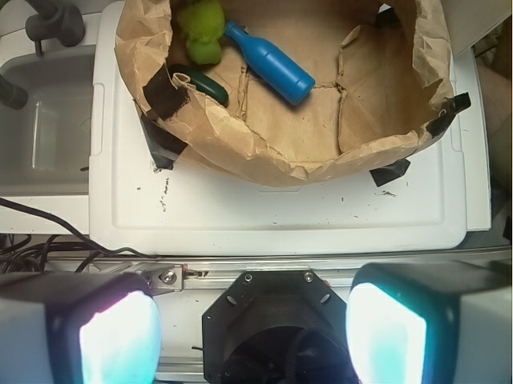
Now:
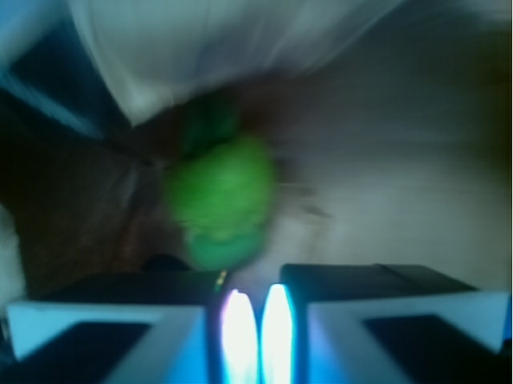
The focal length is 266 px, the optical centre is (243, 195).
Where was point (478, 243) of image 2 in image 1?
[317, 51]
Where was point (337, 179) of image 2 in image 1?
[259, 27]
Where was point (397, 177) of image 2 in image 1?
[283, 25]
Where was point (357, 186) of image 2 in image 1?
[267, 30]
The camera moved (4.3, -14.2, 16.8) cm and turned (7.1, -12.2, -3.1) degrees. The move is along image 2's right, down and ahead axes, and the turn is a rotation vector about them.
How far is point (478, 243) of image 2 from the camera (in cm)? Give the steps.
In image 1: (317, 51)
Lens distortion: too large to triangulate
Estimated depth ≈ 11.2 cm
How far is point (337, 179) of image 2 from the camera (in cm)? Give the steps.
In image 1: (259, 27)
Lens distortion: too large to triangulate
Estimated depth ≈ 13.1 cm
